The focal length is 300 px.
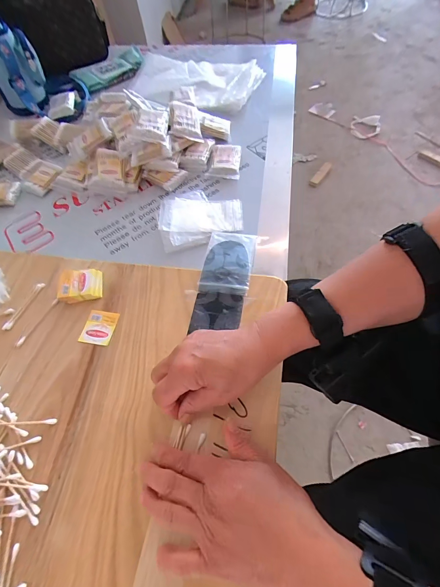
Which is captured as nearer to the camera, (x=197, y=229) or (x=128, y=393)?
(x=128, y=393)

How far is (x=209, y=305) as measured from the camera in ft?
1.23

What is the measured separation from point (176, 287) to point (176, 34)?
196.9 cm

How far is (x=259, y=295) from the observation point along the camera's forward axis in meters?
0.38

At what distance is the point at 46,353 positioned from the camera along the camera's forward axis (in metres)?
0.36

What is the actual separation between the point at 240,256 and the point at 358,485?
0.29 meters

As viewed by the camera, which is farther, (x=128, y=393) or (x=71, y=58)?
(x=71, y=58)

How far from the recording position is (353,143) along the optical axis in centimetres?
133.5

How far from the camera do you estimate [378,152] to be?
1.28 metres

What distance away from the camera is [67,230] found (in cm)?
53.7

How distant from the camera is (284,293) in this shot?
0.38 metres

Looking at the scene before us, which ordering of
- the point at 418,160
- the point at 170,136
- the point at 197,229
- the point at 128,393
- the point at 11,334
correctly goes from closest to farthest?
the point at 128,393 → the point at 11,334 → the point at 197,229 → the point at 170,136 → the point at 418,160

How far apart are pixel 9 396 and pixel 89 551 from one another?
0.585 feet

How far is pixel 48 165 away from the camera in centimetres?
60.8

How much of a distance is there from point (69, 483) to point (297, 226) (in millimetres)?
992

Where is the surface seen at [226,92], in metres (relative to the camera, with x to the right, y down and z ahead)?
(0.014, -0.442, 0.659)

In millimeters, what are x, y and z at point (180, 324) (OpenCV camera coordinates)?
(-48, 37, 364)

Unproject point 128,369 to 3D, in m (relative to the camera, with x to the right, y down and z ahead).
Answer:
(-0.105, 0.087, 0.341)

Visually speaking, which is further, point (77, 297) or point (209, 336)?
point (77, 297)

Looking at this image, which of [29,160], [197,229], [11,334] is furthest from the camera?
[29,160]

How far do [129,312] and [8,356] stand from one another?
14.9 centimetres

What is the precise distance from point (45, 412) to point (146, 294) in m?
0.17

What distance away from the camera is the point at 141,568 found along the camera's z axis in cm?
24.9
